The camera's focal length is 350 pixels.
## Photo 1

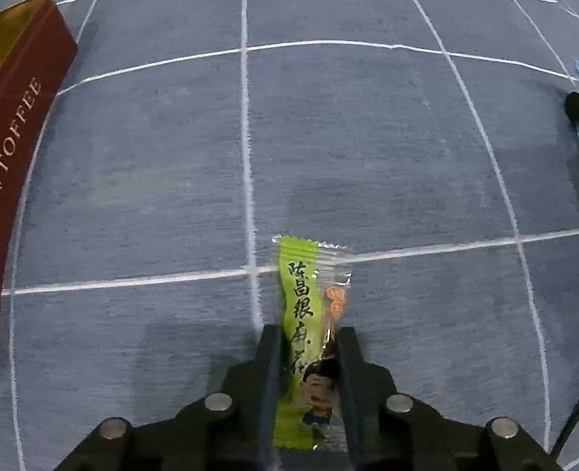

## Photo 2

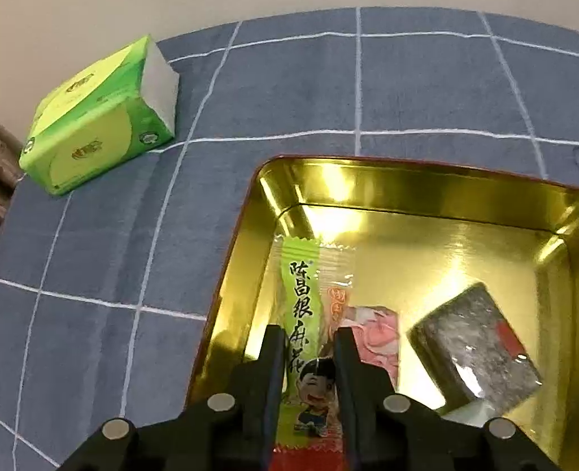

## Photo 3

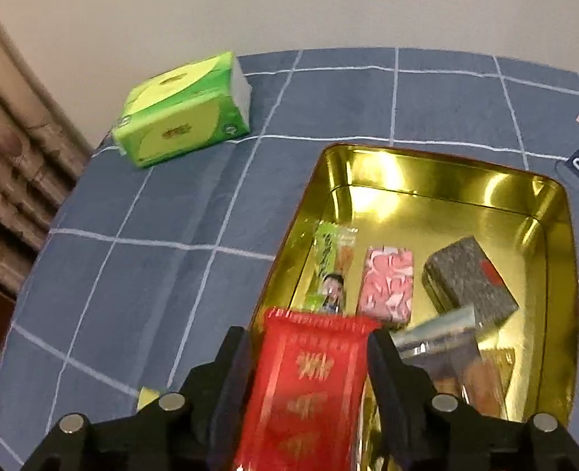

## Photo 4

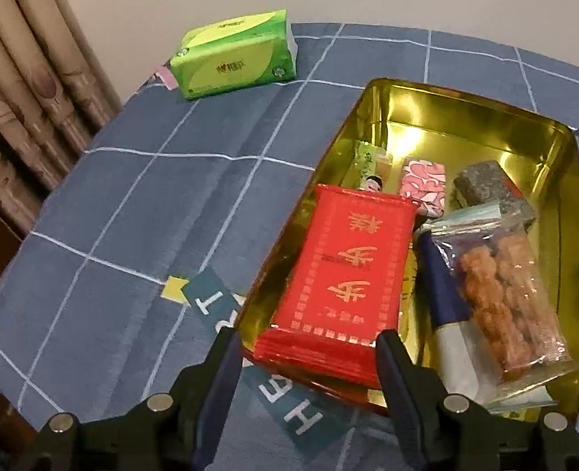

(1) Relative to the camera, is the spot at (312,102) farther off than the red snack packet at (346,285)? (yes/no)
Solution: Yes
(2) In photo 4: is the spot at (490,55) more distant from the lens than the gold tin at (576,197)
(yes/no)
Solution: Yes
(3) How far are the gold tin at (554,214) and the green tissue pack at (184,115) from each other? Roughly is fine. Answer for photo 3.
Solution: About 324 millimeters
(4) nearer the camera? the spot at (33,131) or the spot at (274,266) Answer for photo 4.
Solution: The spot at (274,266)
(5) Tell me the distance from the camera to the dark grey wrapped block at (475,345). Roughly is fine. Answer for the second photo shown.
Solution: About 125 millimeters
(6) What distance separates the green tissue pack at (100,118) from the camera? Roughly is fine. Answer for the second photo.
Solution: About 216 millimeters
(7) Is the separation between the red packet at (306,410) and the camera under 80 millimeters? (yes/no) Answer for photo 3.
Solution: No
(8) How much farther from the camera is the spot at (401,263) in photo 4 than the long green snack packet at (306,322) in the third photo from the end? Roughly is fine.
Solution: 44 millimeters
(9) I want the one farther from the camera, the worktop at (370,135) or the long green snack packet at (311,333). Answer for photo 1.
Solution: The worktop
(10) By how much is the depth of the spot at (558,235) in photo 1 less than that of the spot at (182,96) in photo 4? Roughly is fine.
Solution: 250 millimeters
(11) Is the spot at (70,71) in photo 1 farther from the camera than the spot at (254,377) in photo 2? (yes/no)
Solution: Yes
